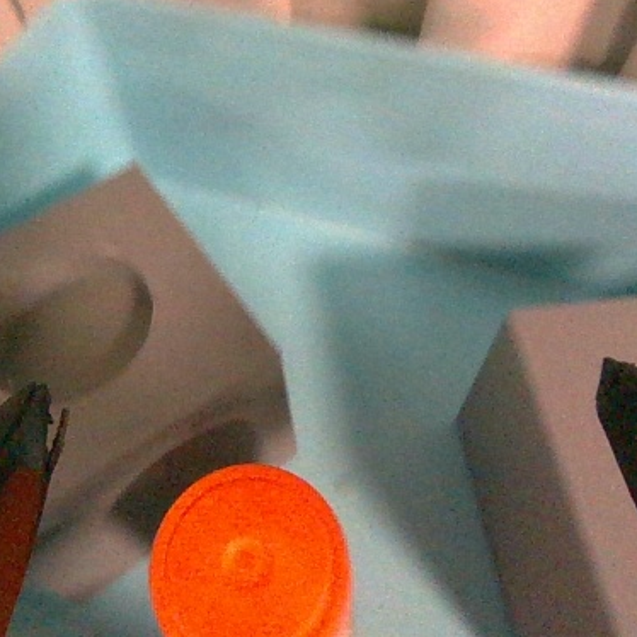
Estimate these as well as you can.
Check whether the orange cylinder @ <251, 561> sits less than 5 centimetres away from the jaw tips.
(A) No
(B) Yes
A
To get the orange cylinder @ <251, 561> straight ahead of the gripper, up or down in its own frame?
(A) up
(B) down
B
